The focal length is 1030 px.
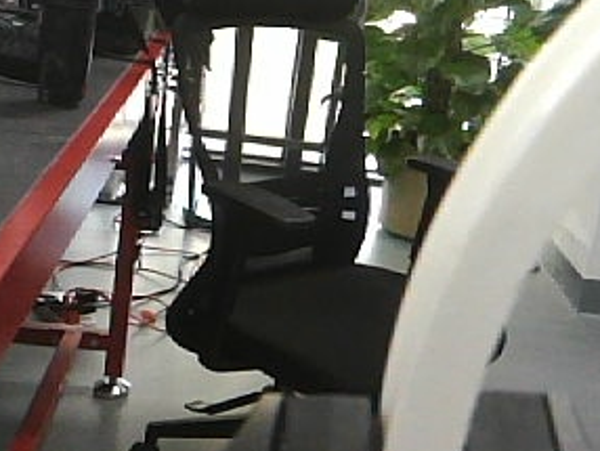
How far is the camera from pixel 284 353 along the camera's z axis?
1755 millimetres

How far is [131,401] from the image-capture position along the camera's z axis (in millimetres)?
2324

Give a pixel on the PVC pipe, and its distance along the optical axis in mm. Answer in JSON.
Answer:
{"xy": [586, 78], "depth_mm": 83}

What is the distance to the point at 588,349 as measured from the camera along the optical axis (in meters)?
2.84

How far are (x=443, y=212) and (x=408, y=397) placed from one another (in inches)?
0.64

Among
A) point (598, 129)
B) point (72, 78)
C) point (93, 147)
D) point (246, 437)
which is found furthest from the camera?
point (72, 78)

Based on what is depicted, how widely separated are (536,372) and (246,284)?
1.02 meters

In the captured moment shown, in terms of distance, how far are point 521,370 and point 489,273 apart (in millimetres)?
2682

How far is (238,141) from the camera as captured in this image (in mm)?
2204

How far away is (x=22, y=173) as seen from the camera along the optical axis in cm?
130.8

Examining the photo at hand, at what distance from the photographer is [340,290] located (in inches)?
79.29

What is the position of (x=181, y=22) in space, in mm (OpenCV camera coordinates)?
(-209, -362, 1864)

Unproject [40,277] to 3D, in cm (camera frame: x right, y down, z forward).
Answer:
(-28.1, 5.6, 118.1)

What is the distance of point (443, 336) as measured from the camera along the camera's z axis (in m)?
0.09

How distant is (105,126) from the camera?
5.203 feet

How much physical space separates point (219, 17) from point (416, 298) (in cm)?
187.7

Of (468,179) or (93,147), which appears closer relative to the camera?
(468,179)

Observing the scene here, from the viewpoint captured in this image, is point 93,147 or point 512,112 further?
point 93,147
